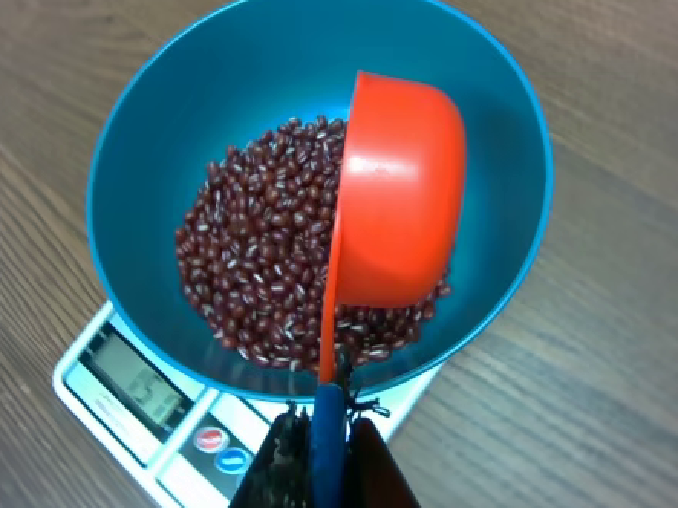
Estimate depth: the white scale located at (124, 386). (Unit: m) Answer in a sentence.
The distance between the camera and the white scale located at (124, 386) comes out to 0.246 m.
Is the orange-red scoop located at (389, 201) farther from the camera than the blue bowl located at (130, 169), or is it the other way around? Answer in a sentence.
Between the orange-red scoop located at (389, 201) and the blue bowl located at (130, 169), the object deeper in the scene is the blue bowl.
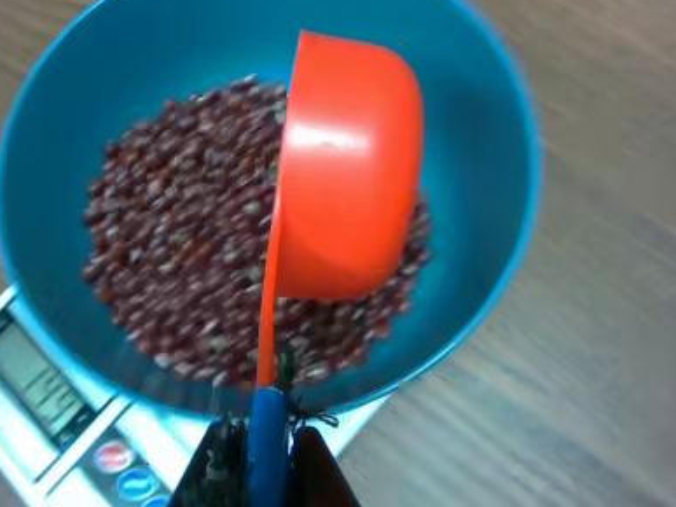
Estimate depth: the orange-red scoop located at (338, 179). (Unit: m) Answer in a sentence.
The distance between the camera and the orange-red scoop located at (338, 179) comes out to 0.135 m.
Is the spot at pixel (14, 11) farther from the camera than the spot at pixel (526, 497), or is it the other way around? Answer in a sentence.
Between the spot at pixel (14, 11) and the spot at pixel (526, 497), the object deeper in the scene is the spot at pixel (14, 11).
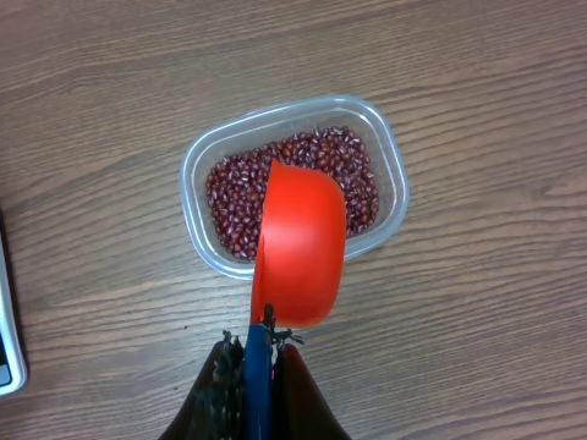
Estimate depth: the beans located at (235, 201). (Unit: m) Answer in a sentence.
The distance between the camera and the beans located at (235, 201) comes out to 0.312 m.
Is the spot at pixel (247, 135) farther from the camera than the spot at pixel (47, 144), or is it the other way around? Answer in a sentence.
Between the spot at pixel (247, 135) and the spot at pixel (47, 144), the object deeper in the scene is the spot at pixel (47, 144).
